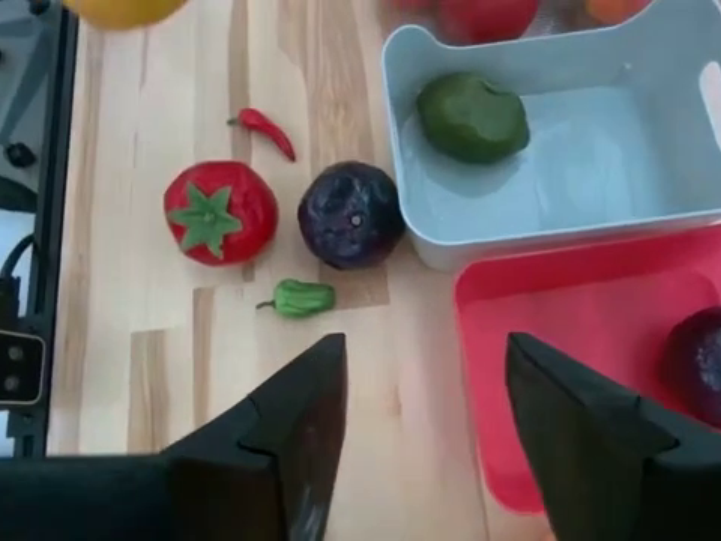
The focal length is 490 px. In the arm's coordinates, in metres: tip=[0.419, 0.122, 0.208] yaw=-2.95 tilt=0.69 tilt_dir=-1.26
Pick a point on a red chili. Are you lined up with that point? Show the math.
Red chili: at (266, 132)
Spot straight below the gripper: (432, 410)
Gap right in the image ≈ -0.114 m
Gap up in the image ≈ 0.192 m
Image right, in the arm's axes = (cos(yaw), sin(yaw)) = (cos(-2.95), sin(-2.95)) = (-0.982, -0.190)
Image up, in the arm's axes = (-sin(yaw), cos(yaw)) = (0.190, -0.982)
Move = gap right × image right + gap up × image up = -0.114 × (-0.982, -0.190) + 0.192 × (0.190, -0.982) = (0.148, -0.167) m
New position = tip + move = (0.419, 0.122) + (0.148, -0.167) = (0.567, -0.045) m
Distance to move = √(0.148² + (-0.167)²) = 0.223 m
Lined up (within 0.02 m)? 0.223 ≥ 0.02, so no
